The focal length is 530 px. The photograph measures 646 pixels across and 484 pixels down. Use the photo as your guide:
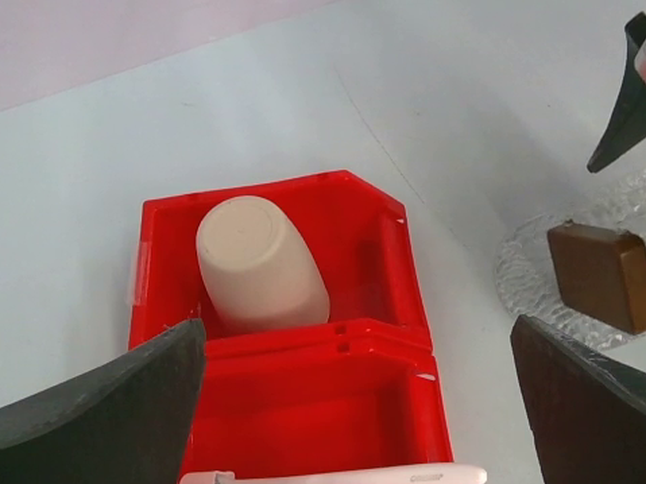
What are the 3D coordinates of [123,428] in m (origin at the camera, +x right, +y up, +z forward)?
(-0.037, -0.035, 0.100)

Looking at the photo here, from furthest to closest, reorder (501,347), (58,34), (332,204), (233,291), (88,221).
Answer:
(58,34) > (88,221) > (332,204) > (501,347) > (233,291)

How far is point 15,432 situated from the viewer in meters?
0.083

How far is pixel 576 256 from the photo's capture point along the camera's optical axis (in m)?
0.326

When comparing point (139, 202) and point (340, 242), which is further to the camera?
point (139, 202)

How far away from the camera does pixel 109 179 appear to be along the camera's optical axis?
485 millimetres

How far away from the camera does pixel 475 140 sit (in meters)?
0.458

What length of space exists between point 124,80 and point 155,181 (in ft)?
0.466

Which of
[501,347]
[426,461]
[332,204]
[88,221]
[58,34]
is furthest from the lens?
[58,34]

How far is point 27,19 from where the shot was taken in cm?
48.9

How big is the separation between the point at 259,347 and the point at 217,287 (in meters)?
0.051

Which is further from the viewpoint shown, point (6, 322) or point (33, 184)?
point (33, 184)

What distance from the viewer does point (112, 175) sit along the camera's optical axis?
48.6cm

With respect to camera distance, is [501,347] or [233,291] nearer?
[233,291]

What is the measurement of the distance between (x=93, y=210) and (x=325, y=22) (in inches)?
11.86

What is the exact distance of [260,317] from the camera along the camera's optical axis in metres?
0.340

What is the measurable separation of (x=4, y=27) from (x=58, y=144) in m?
0.102

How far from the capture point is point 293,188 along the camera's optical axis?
15.01 inches

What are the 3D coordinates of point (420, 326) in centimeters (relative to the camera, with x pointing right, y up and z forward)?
(6.3, -5.5, 33.7)

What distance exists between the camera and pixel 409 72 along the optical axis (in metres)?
0.513

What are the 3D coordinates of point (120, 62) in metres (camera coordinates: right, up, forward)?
(-0.199, 0.176, 0.547)

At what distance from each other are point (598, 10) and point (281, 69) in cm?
33.2

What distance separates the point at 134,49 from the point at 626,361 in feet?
1.695
